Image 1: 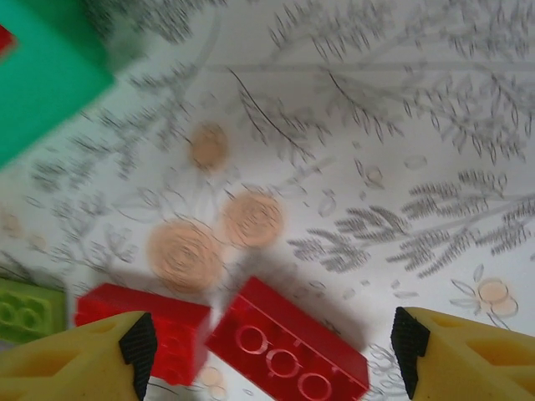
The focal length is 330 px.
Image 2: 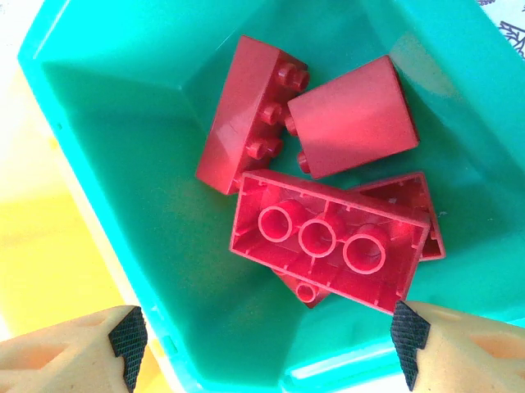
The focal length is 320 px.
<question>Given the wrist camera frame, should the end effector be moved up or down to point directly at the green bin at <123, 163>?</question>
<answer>up</answer>
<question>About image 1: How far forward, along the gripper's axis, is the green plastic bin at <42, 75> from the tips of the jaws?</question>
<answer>5.4 cm</answer>
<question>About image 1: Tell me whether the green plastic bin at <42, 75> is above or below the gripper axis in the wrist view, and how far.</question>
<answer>up 6.3 cm</answer>
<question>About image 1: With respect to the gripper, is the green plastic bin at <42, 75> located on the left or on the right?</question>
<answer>left</answer>
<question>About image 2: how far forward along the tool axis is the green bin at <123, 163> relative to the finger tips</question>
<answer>5.6 cm</answer>
